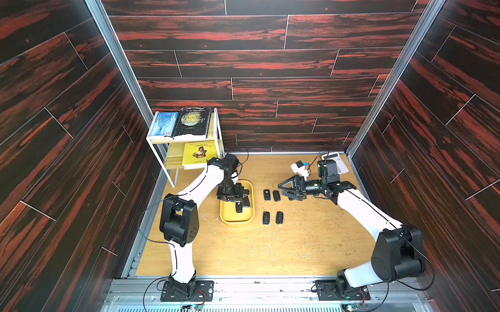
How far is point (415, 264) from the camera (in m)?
0.44
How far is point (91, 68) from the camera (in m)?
0.67
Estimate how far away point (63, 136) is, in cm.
57.5
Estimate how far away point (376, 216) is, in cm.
49.6
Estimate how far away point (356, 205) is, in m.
0.55
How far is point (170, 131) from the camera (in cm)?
83.4
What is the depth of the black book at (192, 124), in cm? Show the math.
Edges: (175, 124), (208, 124)
Physical size ≈ 15.1 cm
Size in the image = 208 - 175 = 33 px
Focal length ≈ 190 px
Distance from the camera = focal length · physical size / size in the image = 190 · 15.1 / 33 = 86.9 cm
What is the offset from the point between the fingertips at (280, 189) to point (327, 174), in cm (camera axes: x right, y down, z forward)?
15.0, -6.5, -10.8
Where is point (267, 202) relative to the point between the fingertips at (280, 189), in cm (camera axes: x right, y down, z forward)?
-3.1, 8.7, 23.7
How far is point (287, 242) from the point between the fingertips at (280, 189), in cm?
27.4
